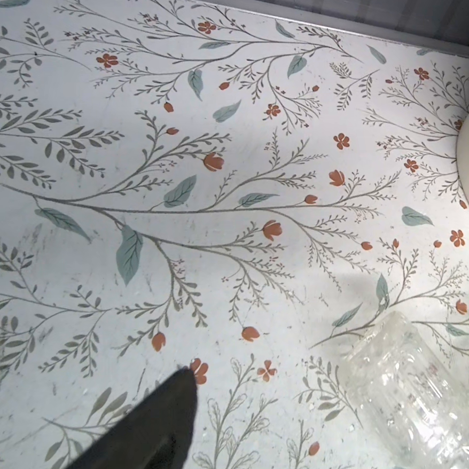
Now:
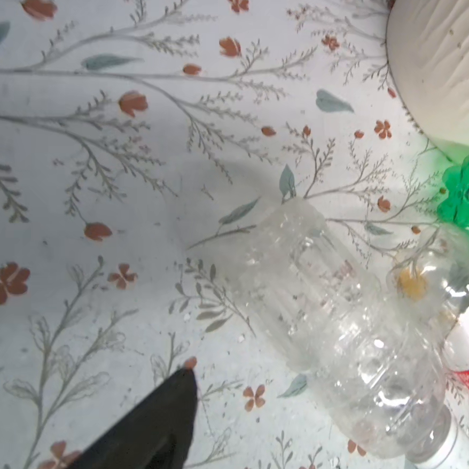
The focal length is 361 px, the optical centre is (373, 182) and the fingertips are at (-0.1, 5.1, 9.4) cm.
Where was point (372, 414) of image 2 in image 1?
out of view
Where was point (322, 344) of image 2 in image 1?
[417, 440]
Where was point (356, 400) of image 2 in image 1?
out of view
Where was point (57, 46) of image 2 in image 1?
[224, 190]
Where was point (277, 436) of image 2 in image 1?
out of view
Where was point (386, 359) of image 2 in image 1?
out of view
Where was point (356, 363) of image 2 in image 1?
[448, 463]
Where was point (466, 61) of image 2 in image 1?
out of view
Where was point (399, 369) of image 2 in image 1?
out of view
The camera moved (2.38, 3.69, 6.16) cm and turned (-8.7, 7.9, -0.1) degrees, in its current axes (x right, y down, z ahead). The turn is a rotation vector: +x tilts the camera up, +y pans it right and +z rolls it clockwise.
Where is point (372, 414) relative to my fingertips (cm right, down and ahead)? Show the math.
In image 1: out of view, so can't triangulate
Depth ≈ 17.0 cm
Right of the camera ≈ -0.1 cm
Down from the camera ≈ 10.2 cm
From the fingertips = (right, down, depth) - fingertips = (-0.1, 10.2, 17.0) - (-0.1, 5.1, 9.4) = (0.0, 5.1, 7.6) cm
Between the fingers? no
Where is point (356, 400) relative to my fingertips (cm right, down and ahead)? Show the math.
In image 1: out of view, so can't triangulate
Depth ≈ 17.1 cm
Right of the camera ≈ -0.8 cm
Down from the camera ≈ 9.7 cm
From the fingertips = (right, down, depth) - fingertips = (-0.8, 9.7, 17.1) - (-0.1, 5.1, 9.4) = (-0.7, 4.6, 7.7) cm
Between the fingers? no
